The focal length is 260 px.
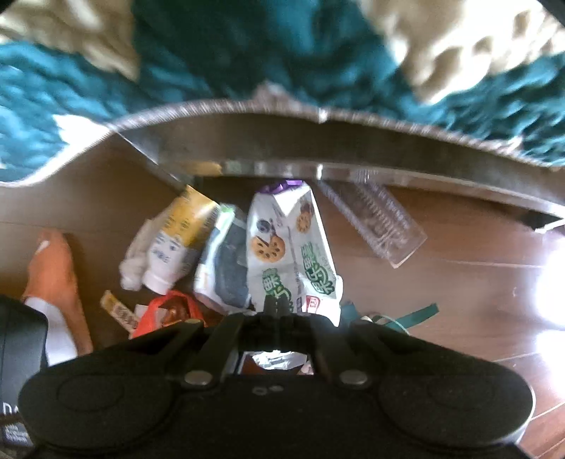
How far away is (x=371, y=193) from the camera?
322 mm

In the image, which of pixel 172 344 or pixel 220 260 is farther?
pixel 220 260

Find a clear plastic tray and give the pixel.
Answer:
(381, 222)

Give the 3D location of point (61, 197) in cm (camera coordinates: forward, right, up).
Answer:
(39.7, -43.6, 8.3)

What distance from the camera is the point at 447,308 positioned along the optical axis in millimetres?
298

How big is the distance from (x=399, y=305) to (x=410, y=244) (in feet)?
0.272

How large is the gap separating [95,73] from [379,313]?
0.365 metres

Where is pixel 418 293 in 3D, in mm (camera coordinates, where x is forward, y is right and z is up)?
(308, 190, -73)

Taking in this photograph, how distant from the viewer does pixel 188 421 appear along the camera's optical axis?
41 millimetres

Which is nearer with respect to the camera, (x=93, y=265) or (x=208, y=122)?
(x=208, y=122)

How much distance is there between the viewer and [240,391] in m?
0.052

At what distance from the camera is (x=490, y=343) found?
0.278 m

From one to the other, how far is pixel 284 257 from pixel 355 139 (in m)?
0.137

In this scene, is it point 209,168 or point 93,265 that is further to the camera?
point 93,265

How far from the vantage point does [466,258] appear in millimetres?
304

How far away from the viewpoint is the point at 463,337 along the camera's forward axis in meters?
0.287

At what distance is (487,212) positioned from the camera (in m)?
0.306

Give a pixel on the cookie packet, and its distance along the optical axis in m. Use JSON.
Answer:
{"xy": [290, 254], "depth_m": 0.271}

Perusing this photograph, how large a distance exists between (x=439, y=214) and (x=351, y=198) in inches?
5.27
